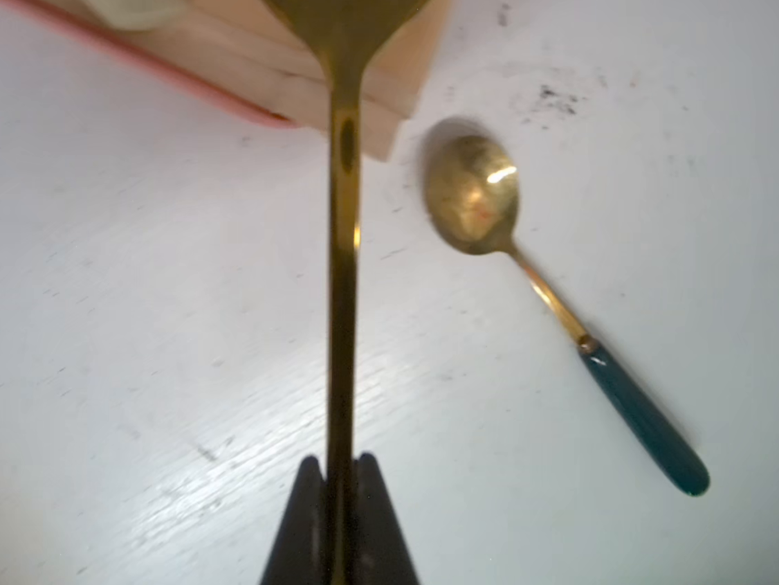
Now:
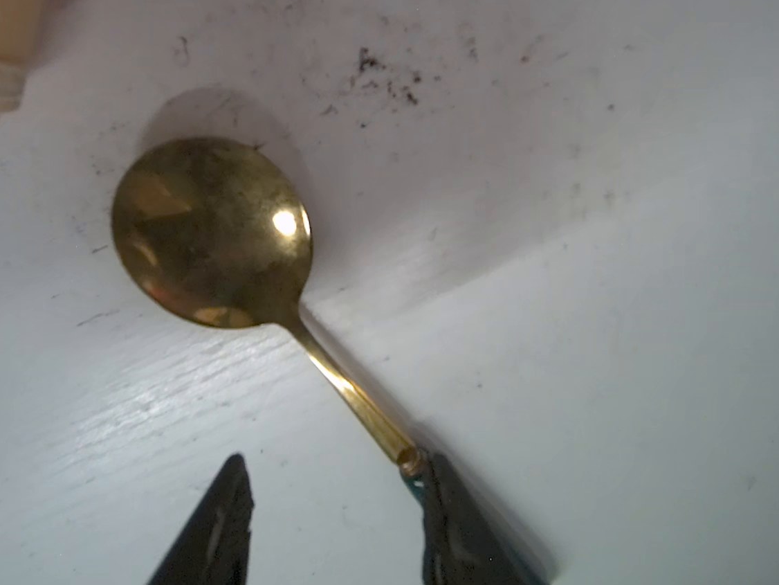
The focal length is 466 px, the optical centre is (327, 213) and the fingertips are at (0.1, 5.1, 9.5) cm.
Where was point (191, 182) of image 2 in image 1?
[463, 161]
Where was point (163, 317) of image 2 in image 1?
[431, 252]
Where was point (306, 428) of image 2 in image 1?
[516, 327]
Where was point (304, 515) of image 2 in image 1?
[511, 399]
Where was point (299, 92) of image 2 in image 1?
[509, 112]
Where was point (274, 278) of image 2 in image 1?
[501, 221]
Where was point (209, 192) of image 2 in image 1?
[466, 168]
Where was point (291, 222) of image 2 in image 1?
[511, 185]
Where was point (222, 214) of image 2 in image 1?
[474, 180]
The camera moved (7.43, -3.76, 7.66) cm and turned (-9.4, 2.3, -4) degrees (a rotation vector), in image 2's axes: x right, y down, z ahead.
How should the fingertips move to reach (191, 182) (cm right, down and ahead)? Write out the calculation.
Match in image 1: (463, 161)
Lens distortion: small
Corrected for the turn = (463, 161) rotated by (9.4, -2.3, 4) degrees = (453, 92)
Disparity in x = 453 − 191 = 262 px
Pixels from centre = 453 − 327 = 126 px
Depth = (focal length × move right − pixels from centre × move ahead) / disparity = (466 × 7.43 − 126 × 7.66) / 262 = (3462.38 − 965.16) / 262 = 2497.22 / 262 = 9.5 cm
Right of the camera = (x − centre x) × depth / focal length = (191 − 327) × 9.5 / 466 = -2.8 cm
Down from the camera = (y − centre y) × depth / focal length = (182 − 213) × 9.5 / 466 = -0.6 cm
Offset = (right, down, depth) − fingertips = (-2.8, -0.6, 9.5) − (0.1, 5.1, 9.5) = (-2.9, -5.7, 0.0) cm
Would closing now pinch that exact spot? no
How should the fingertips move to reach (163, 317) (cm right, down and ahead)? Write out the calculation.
Match in image 1: (431, 252)
Lens distortion: small
Corrected for the turn = (431, 252) rotated by (9.4, -2.3, 4) degrees = (411, 182)
Disparity in x = 411 − 163 = 248 px
Pixels from centre = 411 − 327 = 84 px
Depth = (focal length × move right − pixels from centre × move ahead) / disparity = (466 × 7.43 − 84 × 7.66) / 248 = (3462.38 − 643.44) / 248 = 2818.94 / 248 = 11.4 cm
Right of the camera = (x − centre x) × depth / focal length = (163 − 327) × 11.4 / 466 = -4.0 cm
Down from the camera = (y − centre y) × depth / focal length = (317 − 213) × 11.4 / 466 = 2.5 cm
Offset = (right, down, depth) − fingertips = (-4.0, 2.5, 11.4) − (0.1, 5.1, 9.5) = (-4.1, -2.6, 1.9) cm
Would closing now pinch that exact spot? no
